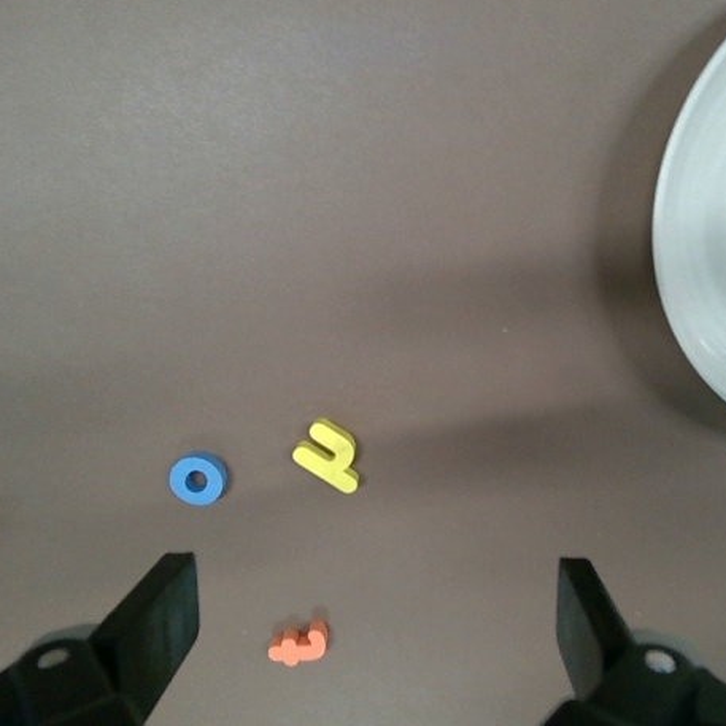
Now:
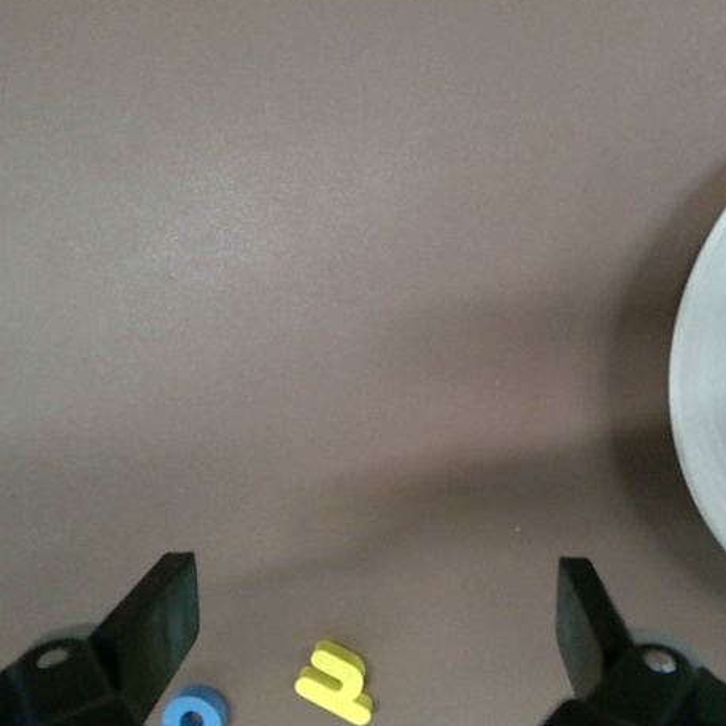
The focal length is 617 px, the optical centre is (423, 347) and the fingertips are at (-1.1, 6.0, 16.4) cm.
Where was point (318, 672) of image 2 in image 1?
[314, 444]
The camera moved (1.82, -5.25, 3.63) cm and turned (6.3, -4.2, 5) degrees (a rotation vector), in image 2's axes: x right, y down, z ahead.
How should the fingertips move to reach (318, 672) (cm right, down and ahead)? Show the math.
Match in image 1: (314, 444)
Lens distortion: small
Without the rotation = (314, 444) rotated by (-6.3, 4.2, -5) degrees = (370, 521)
Parallax in y = 521 - 672 = -151 px
Pixels from centre = 521 - 347 = 174 px
Depth = (focal length · move down - pixels from centre · move ahead) / parallax = (617 · (-5.25) - 174 · 3.63) / (-151) = (-3239.25 - 631.62) / (-151) = -3870.87 / (-151) = 25.6 cm
Right of the camera ≈ -4.4 cm
Down from the camera ≈ 13.7 cm
Offset = (right, down, depth) - fingertips = (-4.4, 13.7, 25.6) - (-1.1, 6.0, 16.4) = (-3.3, 7.7, 9.2) cm
Would the fingertips close on that exact spot? no
